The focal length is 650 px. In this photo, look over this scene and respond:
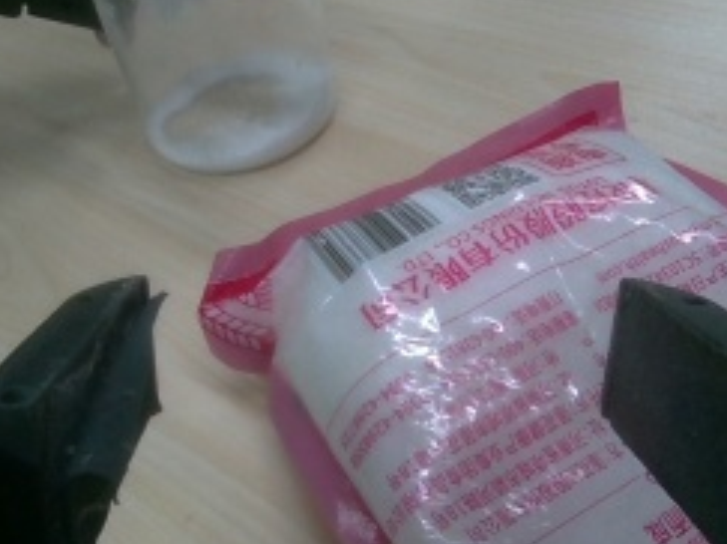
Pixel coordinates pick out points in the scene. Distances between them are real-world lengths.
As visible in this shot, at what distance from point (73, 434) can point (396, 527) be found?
2.77 inches

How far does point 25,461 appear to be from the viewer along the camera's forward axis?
6.0 cm

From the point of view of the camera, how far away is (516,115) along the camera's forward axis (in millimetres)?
252

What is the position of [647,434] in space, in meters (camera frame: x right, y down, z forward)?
(0.038, 0.022, 0.091)

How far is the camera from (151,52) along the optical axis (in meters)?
0.21

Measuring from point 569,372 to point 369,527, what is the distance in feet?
0.17

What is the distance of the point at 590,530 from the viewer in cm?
11.6

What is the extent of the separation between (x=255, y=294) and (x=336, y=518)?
0.06 m

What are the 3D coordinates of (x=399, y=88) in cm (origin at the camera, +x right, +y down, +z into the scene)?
(1.4, -7.6, 27.0)

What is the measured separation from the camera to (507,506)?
0.12 metres

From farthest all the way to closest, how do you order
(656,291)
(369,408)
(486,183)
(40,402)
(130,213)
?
(130,213), (486,183), (369,408), (656,291), (40,402)

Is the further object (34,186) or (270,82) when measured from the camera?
(34,186)

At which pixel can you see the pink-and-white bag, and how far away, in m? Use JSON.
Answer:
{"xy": [566, 360], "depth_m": 0.133}

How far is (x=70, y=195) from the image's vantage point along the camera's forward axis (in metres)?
0.24

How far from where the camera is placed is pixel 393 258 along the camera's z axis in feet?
0.48

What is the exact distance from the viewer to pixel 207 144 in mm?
232

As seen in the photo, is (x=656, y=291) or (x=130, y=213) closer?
(x=656, y=291)

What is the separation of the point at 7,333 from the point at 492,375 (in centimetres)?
15.4
